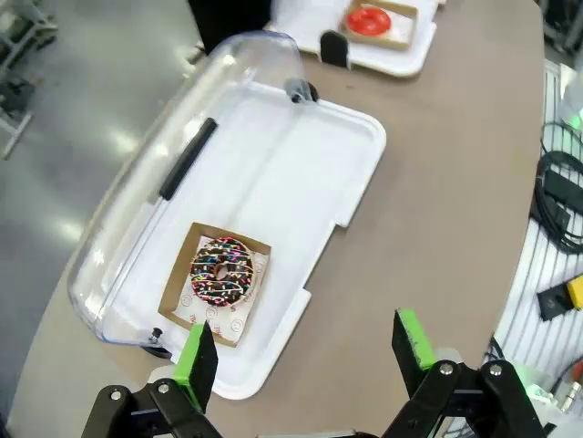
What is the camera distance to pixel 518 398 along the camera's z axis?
70 millimetres

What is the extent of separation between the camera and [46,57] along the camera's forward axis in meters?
2.537

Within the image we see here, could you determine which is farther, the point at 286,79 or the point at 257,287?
the point at 286,79

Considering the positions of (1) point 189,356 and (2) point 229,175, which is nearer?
(1) point 189,356

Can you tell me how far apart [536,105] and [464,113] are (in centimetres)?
17.1

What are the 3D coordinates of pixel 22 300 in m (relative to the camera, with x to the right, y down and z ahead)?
(-1.751, 0.500, 1.594)

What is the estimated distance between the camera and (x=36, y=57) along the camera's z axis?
2.614 meters

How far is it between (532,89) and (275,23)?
53.8 centimetres

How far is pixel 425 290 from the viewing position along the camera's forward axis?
415mm

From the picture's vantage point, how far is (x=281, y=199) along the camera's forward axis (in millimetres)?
484

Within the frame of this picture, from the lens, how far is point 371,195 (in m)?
0.471

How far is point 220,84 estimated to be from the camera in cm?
33.8

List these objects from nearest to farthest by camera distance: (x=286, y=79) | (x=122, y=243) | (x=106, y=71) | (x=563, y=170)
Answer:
(x=122, y=243) < (x=286, y=79) < (x=563, y=170) < (x=106, y=71)

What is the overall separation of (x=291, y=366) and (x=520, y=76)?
666 millimetres

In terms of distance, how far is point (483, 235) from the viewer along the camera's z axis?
423 mm

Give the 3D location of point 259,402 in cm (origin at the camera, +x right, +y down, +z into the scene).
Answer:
(-4.3, 24.2, 40.1)

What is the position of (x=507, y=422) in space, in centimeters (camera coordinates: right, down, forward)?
(5.9, 5.4, 6.4)

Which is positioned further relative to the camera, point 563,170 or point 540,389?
point 563,170

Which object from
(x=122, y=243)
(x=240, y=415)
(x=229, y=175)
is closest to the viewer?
(x=122, y=243)

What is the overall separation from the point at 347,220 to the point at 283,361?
208 millimetres

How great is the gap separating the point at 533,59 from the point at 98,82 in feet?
8.783

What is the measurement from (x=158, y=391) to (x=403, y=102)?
21.52 inches

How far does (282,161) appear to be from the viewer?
504 mm
